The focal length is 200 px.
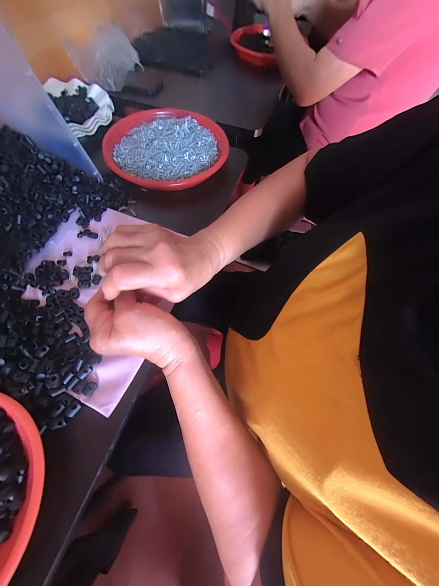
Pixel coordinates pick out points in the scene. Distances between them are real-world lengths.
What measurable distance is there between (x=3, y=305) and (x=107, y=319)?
6.77 inches

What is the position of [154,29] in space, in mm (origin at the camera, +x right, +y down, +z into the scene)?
(-223, -912, 690)

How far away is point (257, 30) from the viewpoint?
0.646 metres

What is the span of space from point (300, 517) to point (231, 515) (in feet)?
0.198

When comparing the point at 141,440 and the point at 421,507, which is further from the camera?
the point at 141,440

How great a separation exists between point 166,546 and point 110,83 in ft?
4.683

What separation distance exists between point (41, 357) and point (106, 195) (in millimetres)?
270

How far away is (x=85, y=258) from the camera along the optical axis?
30.9cm

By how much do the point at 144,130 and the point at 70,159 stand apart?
0.522ft

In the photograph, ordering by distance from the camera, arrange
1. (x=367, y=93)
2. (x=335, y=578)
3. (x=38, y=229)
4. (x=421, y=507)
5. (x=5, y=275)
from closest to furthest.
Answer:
(x=421, y=507), (x=335, y=578), (x=5, y=275), (x=38, y=229), (x=367, y=93)

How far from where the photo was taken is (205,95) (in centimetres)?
61.9

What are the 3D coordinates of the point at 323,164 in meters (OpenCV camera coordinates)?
(0.145, -0.179, 0.277)

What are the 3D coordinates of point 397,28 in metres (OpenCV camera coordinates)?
(0.358, -0.533, 0.402)

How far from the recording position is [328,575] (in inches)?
5.19

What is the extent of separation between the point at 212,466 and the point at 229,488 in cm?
2.4

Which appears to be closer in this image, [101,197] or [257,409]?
[257,409]

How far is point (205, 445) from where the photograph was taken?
0.643 ft

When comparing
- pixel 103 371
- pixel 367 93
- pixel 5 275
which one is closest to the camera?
pixel 103 371

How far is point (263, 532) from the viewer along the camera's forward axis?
0.177 meters

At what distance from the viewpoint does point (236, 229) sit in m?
0.266

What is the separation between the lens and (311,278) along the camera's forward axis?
0.199 metres

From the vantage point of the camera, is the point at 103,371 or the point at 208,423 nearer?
the point at 208,423

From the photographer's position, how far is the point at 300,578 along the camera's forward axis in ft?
0.466
